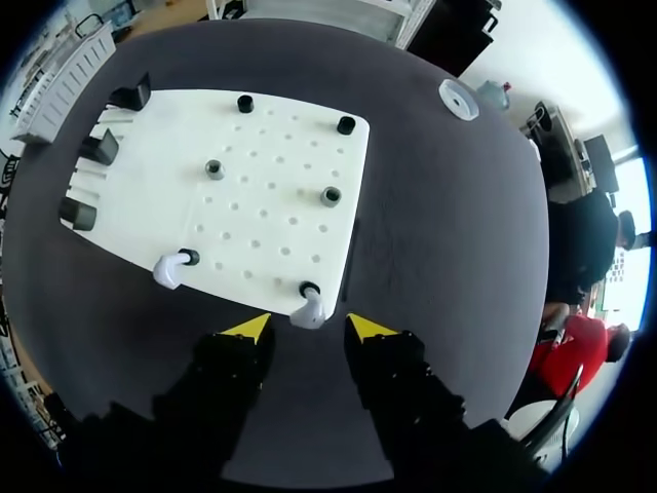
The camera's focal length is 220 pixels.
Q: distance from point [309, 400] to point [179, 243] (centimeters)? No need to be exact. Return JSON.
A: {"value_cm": 15}
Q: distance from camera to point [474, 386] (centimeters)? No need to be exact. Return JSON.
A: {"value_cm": 16}
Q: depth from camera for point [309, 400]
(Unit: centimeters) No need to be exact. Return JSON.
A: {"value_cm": 13}
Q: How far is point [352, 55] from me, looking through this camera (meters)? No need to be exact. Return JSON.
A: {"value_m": 0.18}
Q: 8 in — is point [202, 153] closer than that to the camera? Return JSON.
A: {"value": true}
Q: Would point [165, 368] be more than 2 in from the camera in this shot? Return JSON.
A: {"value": true}
